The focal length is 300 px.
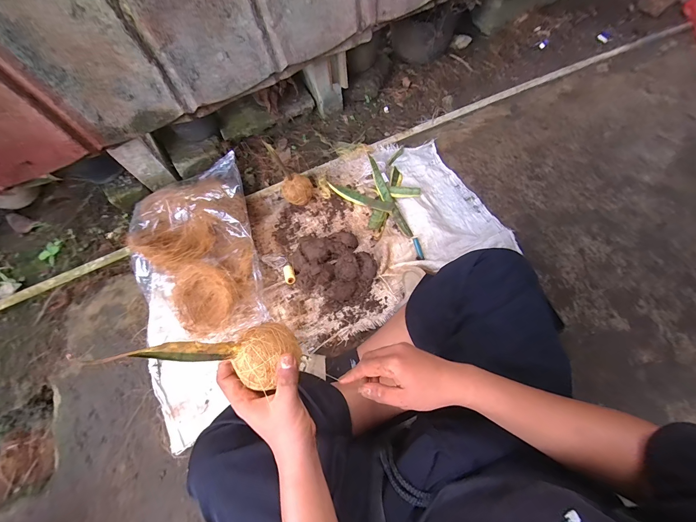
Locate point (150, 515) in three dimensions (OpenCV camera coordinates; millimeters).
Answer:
(-406, 524, 613)

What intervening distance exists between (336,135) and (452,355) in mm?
709

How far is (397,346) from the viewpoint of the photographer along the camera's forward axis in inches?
15.51

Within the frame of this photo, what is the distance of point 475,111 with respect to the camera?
92.8cm

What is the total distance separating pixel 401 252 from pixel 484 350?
1.150 feet

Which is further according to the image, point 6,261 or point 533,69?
point 533,69

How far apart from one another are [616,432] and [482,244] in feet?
1.61

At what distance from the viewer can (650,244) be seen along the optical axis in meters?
0.80

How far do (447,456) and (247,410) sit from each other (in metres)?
0.27

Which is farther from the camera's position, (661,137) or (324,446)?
(661,137)

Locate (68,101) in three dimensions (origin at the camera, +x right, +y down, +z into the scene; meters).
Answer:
(-0.478, -0.273, 0.510)

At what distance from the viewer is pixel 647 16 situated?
0.93 metres

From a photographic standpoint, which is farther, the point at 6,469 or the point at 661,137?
the point at 661,137

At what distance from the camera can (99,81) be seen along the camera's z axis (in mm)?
511

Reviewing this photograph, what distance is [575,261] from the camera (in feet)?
2.51

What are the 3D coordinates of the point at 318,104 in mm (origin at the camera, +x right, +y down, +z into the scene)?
(-88, -465, 889)

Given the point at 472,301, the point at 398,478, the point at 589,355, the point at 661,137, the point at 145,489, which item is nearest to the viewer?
the point at 398,478

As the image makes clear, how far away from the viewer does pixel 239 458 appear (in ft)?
1.37

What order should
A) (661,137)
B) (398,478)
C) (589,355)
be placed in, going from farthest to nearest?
1. (661,137)
2. (589,355)
3. (398,478)

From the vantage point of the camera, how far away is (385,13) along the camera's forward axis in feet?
2.08

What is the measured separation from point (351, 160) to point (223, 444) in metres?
0.74

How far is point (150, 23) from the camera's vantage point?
479mm

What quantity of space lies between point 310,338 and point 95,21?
0.67m
